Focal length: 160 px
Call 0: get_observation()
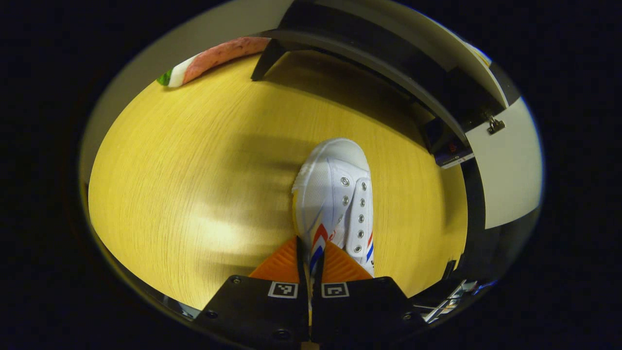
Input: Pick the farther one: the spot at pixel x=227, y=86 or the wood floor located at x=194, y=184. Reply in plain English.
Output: The spot at pixel x=227, y=86 is more distant.
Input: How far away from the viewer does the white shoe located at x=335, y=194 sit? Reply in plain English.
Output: The white shoe located at x=335, y=194 sits about 136 mm away.
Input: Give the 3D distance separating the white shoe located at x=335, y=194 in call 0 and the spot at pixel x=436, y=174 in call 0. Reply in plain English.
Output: Around 345 mm, point to point.
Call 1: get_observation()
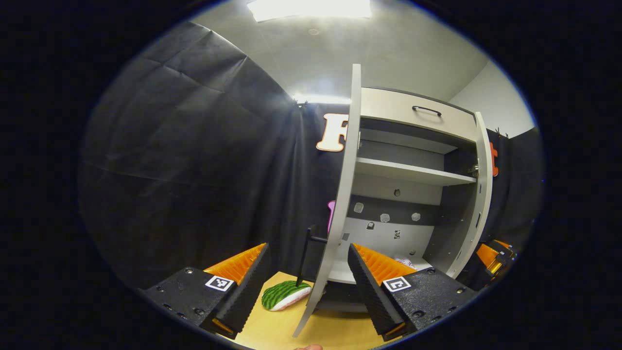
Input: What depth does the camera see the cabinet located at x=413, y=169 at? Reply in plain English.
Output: 411 mm, roughly.
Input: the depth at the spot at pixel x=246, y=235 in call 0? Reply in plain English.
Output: It's 144 mm away.
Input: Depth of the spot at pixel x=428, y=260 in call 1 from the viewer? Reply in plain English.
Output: It's 478 mm away.
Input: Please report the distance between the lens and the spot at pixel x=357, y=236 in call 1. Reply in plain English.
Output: The depth is 650 mm.
